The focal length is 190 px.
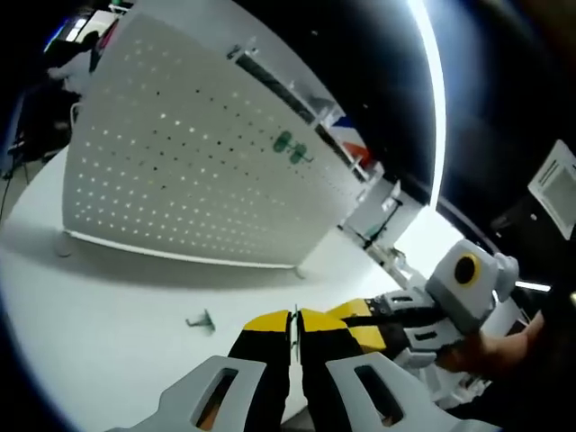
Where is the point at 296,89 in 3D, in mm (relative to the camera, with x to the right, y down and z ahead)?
(87, -2147, 2618)

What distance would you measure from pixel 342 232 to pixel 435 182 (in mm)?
2779

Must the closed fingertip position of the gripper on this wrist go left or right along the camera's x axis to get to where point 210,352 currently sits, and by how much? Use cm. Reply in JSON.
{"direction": "left", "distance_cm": 12.7}

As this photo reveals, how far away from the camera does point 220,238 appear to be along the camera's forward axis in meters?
0.394

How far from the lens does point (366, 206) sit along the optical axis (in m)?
5.057

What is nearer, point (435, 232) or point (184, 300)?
point (184, 300)

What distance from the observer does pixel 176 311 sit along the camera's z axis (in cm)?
25.5

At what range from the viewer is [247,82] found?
0.741ft

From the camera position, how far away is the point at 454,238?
3833 mm

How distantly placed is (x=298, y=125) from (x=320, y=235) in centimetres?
39.1

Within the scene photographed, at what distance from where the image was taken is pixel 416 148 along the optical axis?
3.045 meters

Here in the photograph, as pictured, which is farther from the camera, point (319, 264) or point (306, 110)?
point (306, 110)

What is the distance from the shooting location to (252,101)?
0.825 ft

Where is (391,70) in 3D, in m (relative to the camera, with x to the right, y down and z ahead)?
(1.349, -2.005, 1.701)

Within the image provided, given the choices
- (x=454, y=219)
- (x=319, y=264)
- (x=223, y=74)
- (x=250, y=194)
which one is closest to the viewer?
(x=223, y=74)

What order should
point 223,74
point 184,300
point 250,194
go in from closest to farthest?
point 223,74
point 184,300
point 250,194

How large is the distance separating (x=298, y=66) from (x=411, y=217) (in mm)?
4783

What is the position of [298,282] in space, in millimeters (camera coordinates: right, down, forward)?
(23, 204, 610)

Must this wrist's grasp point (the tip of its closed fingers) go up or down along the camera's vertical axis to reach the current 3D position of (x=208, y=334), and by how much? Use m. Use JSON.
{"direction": "down", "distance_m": 0.142}

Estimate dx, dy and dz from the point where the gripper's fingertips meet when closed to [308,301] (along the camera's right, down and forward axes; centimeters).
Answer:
(5.4, 19.5, 42.1)

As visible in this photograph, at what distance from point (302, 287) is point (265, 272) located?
13.8 cm

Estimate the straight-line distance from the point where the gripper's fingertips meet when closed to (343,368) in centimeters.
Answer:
8.0

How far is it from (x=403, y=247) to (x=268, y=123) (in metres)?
5.462

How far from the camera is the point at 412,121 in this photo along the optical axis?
2.420 metres

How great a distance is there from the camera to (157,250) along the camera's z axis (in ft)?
1.028

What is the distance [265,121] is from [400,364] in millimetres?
350

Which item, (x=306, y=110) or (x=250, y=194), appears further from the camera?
(x=306, y=110)
